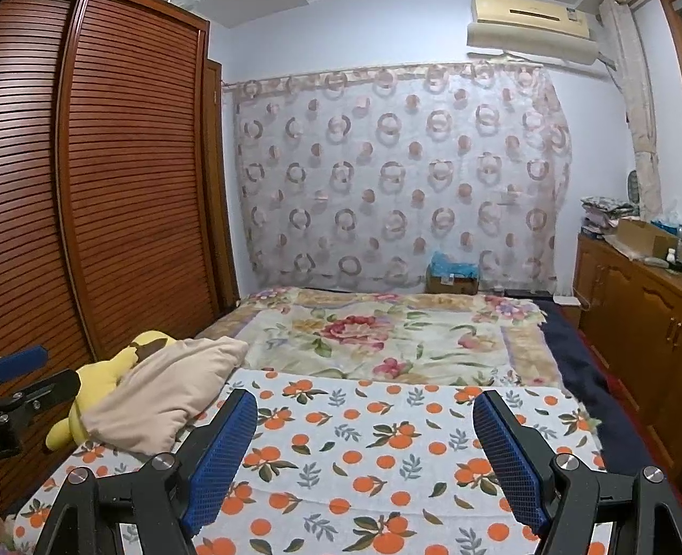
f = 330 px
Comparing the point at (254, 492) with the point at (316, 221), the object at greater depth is the point at (316, 221).
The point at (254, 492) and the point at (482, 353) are 0.88 meters apart.
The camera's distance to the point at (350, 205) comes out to 2.15 meters.
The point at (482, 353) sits 0.98 meters from the camera.
